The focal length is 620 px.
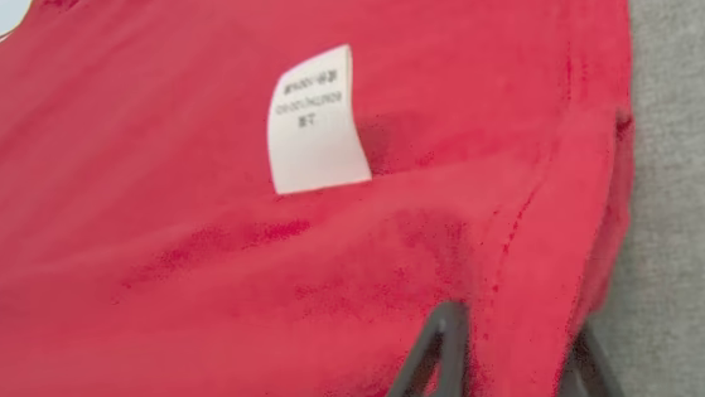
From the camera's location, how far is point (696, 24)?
0.143m

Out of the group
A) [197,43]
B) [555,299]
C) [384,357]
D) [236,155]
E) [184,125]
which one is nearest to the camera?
[555,299]

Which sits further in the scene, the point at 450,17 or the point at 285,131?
the point at 450,17

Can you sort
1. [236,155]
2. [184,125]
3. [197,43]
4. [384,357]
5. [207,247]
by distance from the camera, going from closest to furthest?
[384,357]
[207,247]
[236,155]
[184,125]
[197,43]

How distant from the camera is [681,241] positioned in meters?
0.115

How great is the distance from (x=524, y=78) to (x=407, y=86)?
0.033 m

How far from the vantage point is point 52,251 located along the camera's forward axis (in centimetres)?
22.1

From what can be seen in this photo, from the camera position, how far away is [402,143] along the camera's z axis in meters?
0.164

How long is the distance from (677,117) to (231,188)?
0.125 meters

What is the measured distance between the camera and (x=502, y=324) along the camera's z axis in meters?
0.093

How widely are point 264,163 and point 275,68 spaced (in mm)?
37

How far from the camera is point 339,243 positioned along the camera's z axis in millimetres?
143

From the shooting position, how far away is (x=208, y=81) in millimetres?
230

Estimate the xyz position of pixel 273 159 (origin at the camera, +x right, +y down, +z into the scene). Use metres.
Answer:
(-0.017, -0.009, 0.154)

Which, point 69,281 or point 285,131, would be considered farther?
point 69,281

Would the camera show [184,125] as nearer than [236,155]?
No

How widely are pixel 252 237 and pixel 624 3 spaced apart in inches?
4.46

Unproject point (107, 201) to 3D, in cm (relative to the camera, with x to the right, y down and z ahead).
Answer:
(-7.6, 0.2, 22.1)

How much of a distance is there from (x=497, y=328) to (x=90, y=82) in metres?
0.234

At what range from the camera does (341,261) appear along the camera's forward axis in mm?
141

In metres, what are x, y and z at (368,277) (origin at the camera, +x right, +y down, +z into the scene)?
(0.003, 0.017, 0.136)

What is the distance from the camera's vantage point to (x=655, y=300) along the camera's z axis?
112mm

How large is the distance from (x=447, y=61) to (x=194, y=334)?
0.097 meters
